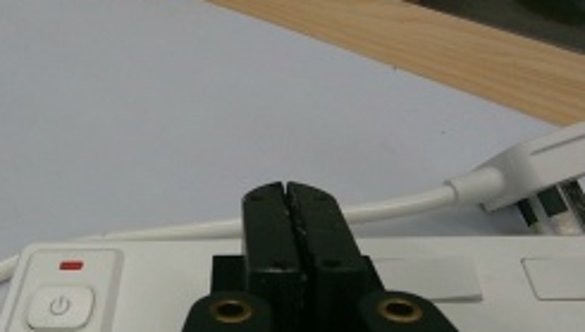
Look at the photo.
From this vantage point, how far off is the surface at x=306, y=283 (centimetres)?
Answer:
7.6 cm
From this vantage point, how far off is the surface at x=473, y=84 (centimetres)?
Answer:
29.0 cm
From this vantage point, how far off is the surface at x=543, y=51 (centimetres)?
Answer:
31.5 cm
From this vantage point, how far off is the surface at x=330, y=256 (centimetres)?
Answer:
7.7 cm
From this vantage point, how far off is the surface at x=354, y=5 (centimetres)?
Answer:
34.6 cm
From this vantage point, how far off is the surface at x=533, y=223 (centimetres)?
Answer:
18.5 cm
